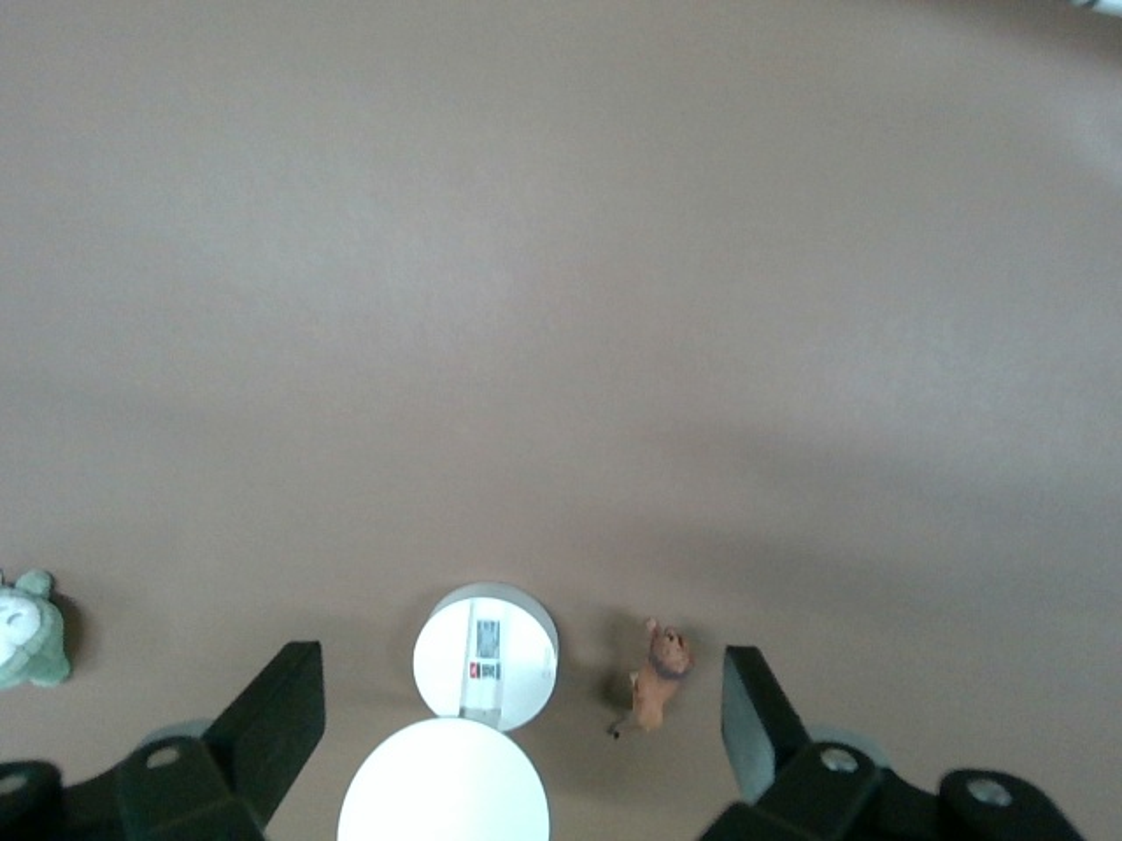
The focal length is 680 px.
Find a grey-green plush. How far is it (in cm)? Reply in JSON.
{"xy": [27, 631], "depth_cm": 54.2}
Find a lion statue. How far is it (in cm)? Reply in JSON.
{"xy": [660, 675], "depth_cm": 51.9}
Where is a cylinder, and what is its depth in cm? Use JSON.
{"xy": [484, 652], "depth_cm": 56.2}
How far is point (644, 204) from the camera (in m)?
0.539
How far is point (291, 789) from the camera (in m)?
0.608
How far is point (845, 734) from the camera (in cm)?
59.0
